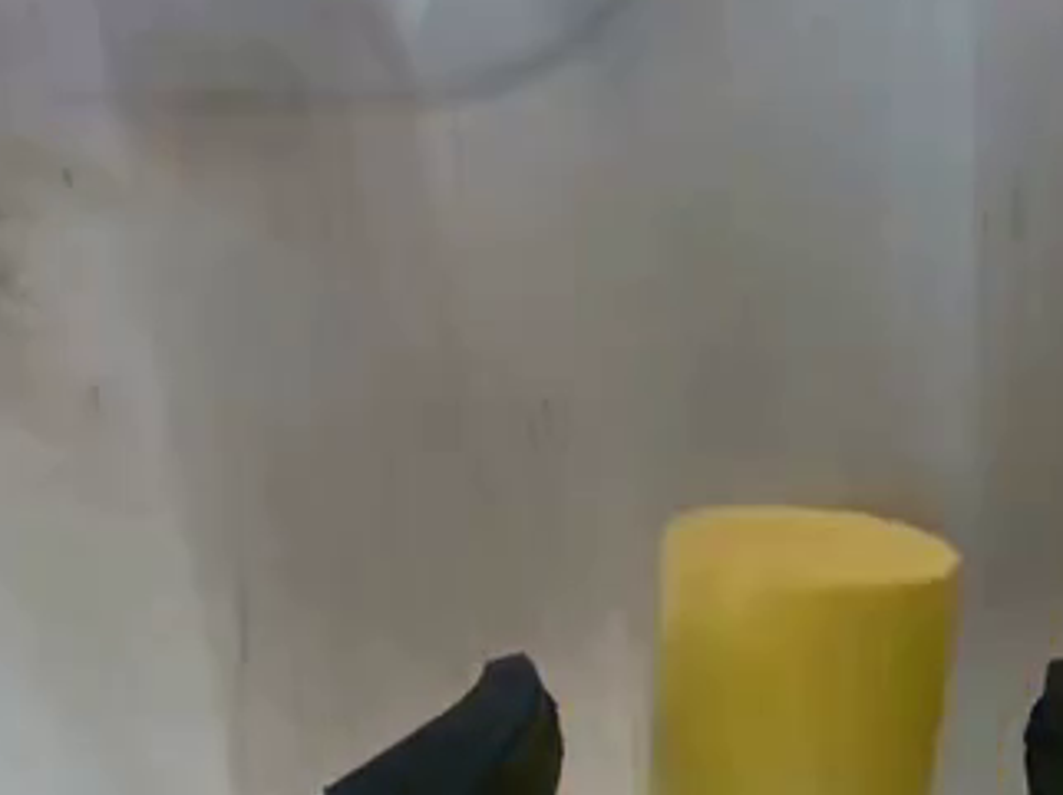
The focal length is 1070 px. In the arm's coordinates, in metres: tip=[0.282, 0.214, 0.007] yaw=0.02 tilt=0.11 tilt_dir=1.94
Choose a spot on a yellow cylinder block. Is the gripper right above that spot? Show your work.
Yellow cylinder block: pixel (800, 786)
Going straight down, the gripper lands at: (789, 714)
Gap right in the picture ≈ 0.001 m
Gap up in the picture ≈ -0.002 m
Picture right, in the arm's axes = (cos(yaw), sin(yaw)) = (cos(0.02), sin(0.02)) = (1.000, 0.020)
Picture up, in the arm's axes = (-sin(yaw), cos(yaw)) = (-0.020, 1.000)
Move = gap right × picture right + gap up × picture up = 0.001 × (1.000, 0.020) + (-0.002) × (-0.020, 1.000) = (0.001, -0.002) m
Target = tip + move = (0.282, 0.214) + (0.001, -0.002) = (0.283, 0.212) m
Length of the move = √(0.001² + (-0.002)²) = 0.002 m
Lined up (within 0.02 m)? 0.002 < 0.02, so yes
